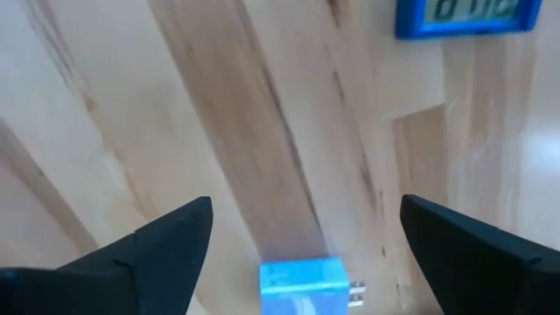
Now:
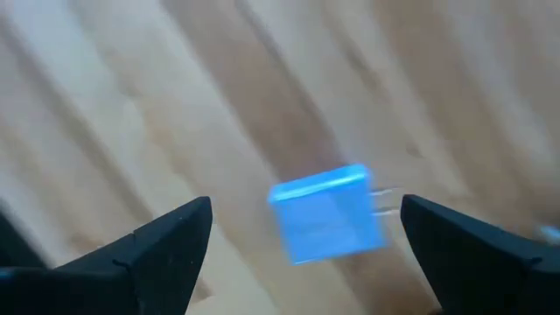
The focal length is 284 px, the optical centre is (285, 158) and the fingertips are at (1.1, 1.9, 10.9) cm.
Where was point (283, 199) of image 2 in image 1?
[270, 293]
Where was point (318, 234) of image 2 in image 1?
out of view
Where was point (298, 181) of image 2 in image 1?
[282, 267]
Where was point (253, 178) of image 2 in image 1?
[235, 250]
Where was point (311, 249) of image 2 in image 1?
out of view
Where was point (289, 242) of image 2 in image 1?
out of view
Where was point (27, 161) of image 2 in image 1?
out of view
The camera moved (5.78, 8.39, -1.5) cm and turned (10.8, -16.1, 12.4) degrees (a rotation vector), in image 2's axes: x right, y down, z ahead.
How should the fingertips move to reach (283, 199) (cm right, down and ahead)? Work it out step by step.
Same point in image 1: (270, 293)
Lens distortion: small
With the camera's turn undone = (270, 293) rotated by (-10.8, 16.1, -12.4) degrees = (395, 365)
Parallax in y = 365 - 199 = 166 px
Pixels from centre = 365 - 158 = 207 px
Depth = (focal length * move down - pixels from centre * move ahead) / parallax = (284 * 8.39 - 207 * (-1.5)) / 166 = (2382.76 - (-310.5)) / 166 = 2693.26 / 166 = 16.2 cm
Right of the camera = (x - centre x) * depth / focal length = (283 - 285) * 16.2 / 284 = -0.1 cm
Down from the camera = (y - centre y) * depth / focal length = (199 - 158) * 16.2 / 284 = 2.3 cm
From the fingertips = (right, down, depth) - fingertips = (-0.1, 2.3, 16.2) - (1.1, 1.9, 10.9) = (-1.2, 0.4, 5.3) cm
Between the fingers? no
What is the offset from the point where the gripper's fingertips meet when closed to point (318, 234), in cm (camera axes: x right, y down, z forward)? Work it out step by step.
Same point in image 1: out of view, so can't triangulate
Estimated depth ~ 16.1 cm
Right of the camera = (x - centre x) * depth / focal length = (318 - 285) * 16.1 / 284 = 1.9 cm
Down from the camera = (y - centre y) * depth / focal length = (234 - 158) * 16.1 / 284 = 4.3 cm
From the fingertips = (right, down, depth) - fingertips = (1.9, 4.3, 16.1) - (1.1, 1.9, 10.9) = (0.8, 2.4, 5.2) cm
Between the fingers? no
